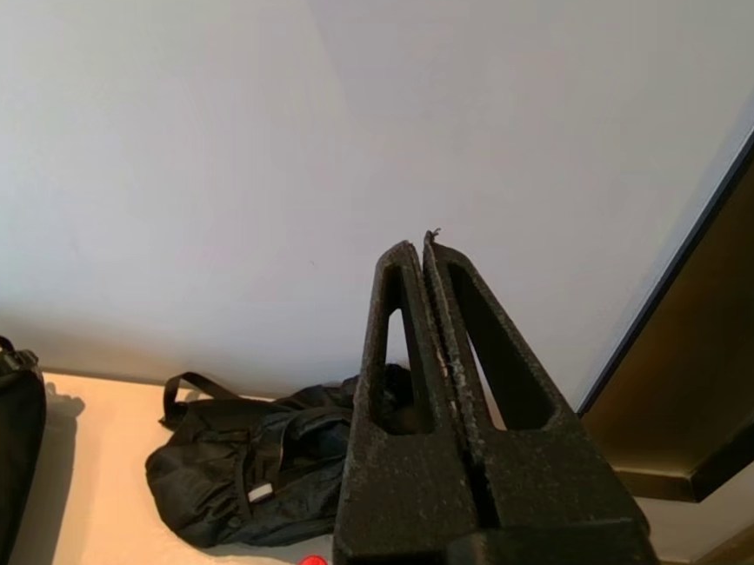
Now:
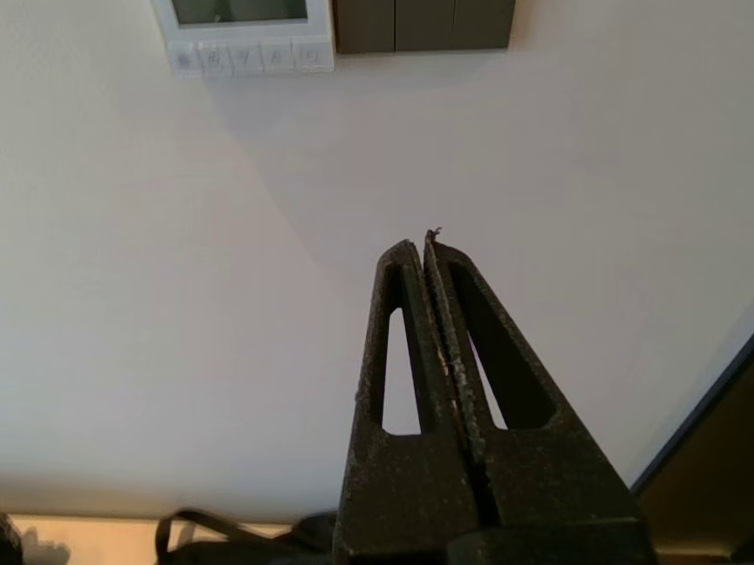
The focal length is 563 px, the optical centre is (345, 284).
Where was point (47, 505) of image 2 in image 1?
[66, 361]
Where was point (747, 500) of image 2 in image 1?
[708, 412]
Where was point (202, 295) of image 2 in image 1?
[239, 127]
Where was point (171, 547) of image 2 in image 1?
[179, 399]
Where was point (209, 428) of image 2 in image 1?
[227, 279]
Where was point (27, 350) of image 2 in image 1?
[75, 177]
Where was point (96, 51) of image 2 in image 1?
out of view
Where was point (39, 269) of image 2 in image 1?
[99, 88]
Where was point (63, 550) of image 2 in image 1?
[79, 401]
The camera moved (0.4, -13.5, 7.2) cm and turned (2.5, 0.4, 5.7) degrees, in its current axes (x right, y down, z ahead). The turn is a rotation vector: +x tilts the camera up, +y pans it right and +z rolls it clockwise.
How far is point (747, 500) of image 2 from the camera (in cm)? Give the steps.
In image 1: (708, 412)
Lens distortion: small
Corrected for the turn = (708, 412) rotated by (-2.5, -0.4, -5.7) degrees = (718, 401)
Parallax in y = 401 − 500 = -99 px
Pixels from centre = 401 − 284 = 117 px
Depth = (focal length × move down − pixels from centre × move ahead) / parallax = (563 × (-13.5) − 117 × 7.2) / (-99) = (-7600.5 − 842.4) / (-99) = -8442.9 / (-99) = 85.3 cm
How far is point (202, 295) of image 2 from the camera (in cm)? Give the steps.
In image 1: (239, 127)
Lens distortion: small
Corrected for the turn = (239, 127) rotated by (-2.5, -0.4, -5.7) degrees = (222, 164)
Parallax in y = 164 − 295 = -131 px
Pixels from centre = 164 − 284 = -120 px
Depth = (focal length × move down − pixels from centre × move ahead) / parallax = (563 × (-13.5) − (-120) × 7.2) / (-131) = (-7600.5 − (-864)) / (-131) = -6736.5 / (-131) = 51.4 cm
